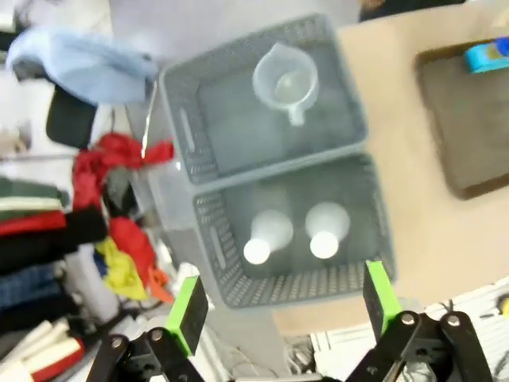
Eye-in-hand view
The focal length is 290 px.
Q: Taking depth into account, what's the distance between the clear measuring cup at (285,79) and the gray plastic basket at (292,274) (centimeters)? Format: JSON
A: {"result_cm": 38.6}
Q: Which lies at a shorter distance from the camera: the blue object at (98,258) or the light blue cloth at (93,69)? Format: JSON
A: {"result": "light blue cloth"}
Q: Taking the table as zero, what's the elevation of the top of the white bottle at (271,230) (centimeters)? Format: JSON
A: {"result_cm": 14.9}
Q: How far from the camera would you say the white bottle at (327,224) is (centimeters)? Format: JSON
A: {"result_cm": 46.5}
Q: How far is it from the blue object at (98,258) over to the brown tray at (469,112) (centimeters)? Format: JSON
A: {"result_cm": 188.1}
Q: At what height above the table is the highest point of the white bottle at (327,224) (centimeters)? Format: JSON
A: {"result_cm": 14.7}
